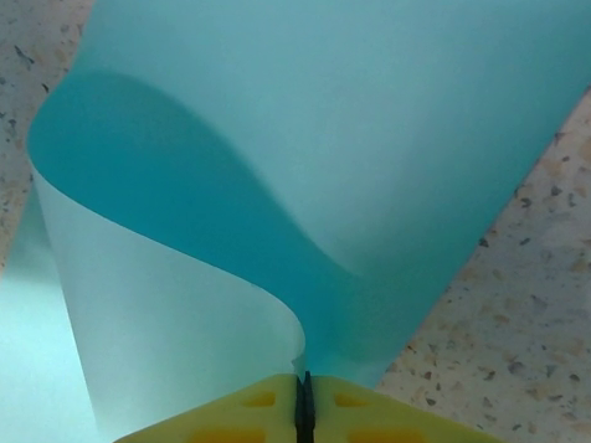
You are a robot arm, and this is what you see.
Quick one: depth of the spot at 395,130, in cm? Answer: 9.2 centimetres
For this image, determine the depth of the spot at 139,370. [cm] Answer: 12.2 centimetres
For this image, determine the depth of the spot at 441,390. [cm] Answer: 9.9 centimetres
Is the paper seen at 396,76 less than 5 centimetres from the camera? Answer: no
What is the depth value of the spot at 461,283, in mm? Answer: 94 millimetres
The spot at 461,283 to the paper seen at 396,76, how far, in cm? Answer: 4.1 centimetres
